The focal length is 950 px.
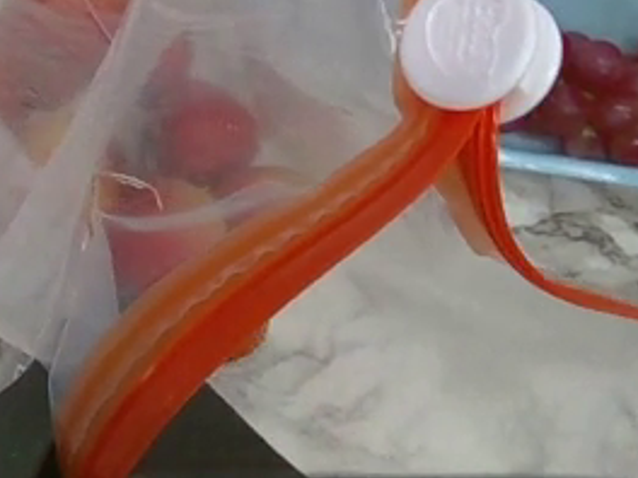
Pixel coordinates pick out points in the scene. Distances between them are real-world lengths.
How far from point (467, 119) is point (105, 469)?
0.042 m

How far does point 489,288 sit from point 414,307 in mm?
32

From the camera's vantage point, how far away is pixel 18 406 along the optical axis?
0.094m

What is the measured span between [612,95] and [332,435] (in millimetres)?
170

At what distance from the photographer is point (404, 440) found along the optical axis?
1.323ft

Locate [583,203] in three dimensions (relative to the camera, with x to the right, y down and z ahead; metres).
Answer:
(0.107, -0.015, 0.410)

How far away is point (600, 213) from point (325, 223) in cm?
35.9

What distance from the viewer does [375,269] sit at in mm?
392

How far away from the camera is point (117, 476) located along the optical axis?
0.078m

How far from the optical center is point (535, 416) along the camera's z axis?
1.366ft

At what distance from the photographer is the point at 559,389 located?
0.417 metres

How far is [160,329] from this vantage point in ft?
0.226

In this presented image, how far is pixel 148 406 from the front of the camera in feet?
0.305

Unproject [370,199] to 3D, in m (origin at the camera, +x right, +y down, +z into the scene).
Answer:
(0.004, -0.003, 0.073)

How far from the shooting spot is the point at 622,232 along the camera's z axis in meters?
0.416

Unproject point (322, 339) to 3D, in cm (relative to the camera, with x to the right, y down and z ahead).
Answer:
(0.0, 4.0, 39.0)
